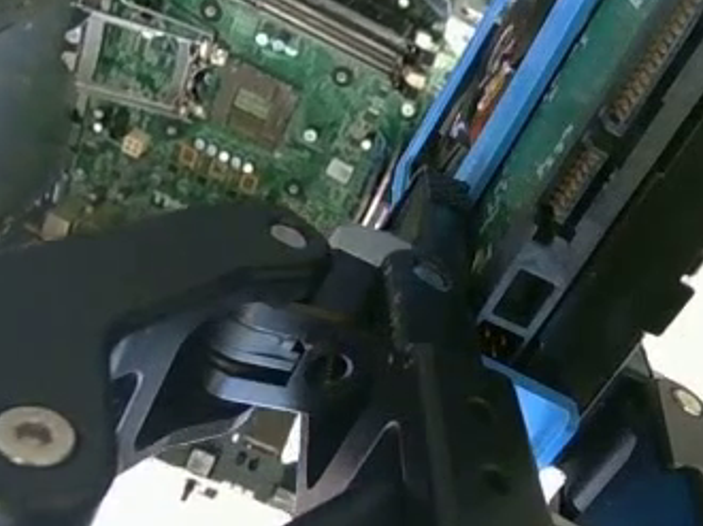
(1) Out of point <258, 81> and point <554, 226>, which one is the farther away?
Solution: point <258, 81>
(2) Which is the far one, the disk near <633, 73> or point <103, 203>?
Solution: point <103, 203>
(3) Give an estimate of the distance between point <258, 81> and the disk near <633, 73>.
Solution: 14.8 inches
(4) Give me the range from the camera to point <39, 346>.
Solution: 3.2 inches
(5) Give the depth of point <403, 7> relative to the camera.
Solution: 16.6 inches
(6) Which one is less deep in the scene, point <124, 367> or point <473, 207>?
Solution: point <124, 367>
(7) Measure point <124, 367> to point <403, 7>, straight line.
Solution: 14.2 inches
